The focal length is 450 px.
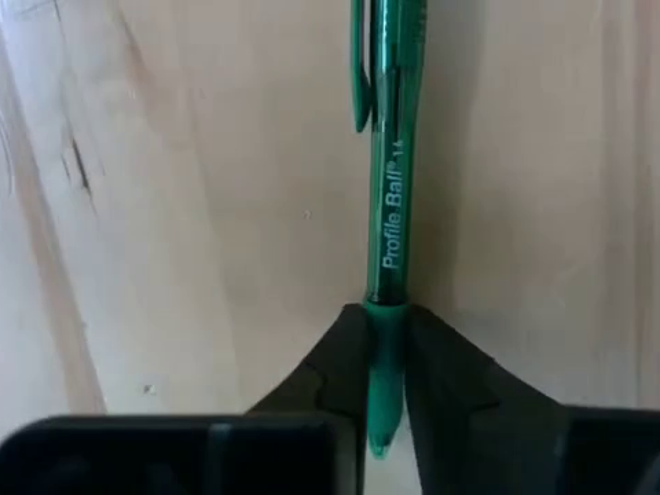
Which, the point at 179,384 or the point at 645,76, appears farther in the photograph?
the point at 179,384

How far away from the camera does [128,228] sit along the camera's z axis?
0.350 ft

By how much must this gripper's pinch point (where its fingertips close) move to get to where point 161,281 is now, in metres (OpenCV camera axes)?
(-0.055, -0.012, 0.000)

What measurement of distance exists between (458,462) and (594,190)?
6.2cm

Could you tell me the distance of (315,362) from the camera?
0.07m

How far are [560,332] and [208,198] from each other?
0.09m

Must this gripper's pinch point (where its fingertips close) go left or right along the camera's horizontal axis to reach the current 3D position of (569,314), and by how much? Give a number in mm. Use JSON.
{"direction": "right", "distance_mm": 39}

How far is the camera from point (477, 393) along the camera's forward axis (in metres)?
0.06

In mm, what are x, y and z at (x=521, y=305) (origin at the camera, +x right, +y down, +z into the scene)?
(43, 13, 98)

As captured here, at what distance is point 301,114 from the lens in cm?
9.4

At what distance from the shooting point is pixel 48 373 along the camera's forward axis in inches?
4.77

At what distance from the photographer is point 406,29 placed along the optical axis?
80mm

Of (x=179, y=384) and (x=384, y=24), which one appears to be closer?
(x=384, y=24)

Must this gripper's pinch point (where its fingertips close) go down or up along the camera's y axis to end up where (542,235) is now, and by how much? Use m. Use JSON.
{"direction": "up", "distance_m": 0.023}

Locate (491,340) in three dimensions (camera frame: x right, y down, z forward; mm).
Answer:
(37, 21, 101)

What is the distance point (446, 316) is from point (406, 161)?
0.04 metres

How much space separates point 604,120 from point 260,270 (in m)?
0.08

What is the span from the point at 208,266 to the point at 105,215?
0.089 feet

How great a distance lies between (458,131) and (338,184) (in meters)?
0.03

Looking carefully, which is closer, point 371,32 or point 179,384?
point 371,32

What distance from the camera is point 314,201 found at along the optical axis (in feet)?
0.32

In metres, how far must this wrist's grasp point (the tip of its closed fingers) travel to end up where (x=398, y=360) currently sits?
0.02

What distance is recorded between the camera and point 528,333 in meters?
0.10

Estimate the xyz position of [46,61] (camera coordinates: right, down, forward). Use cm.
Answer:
(-6.2, -4.1, 9.9)

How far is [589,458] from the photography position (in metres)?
0.04
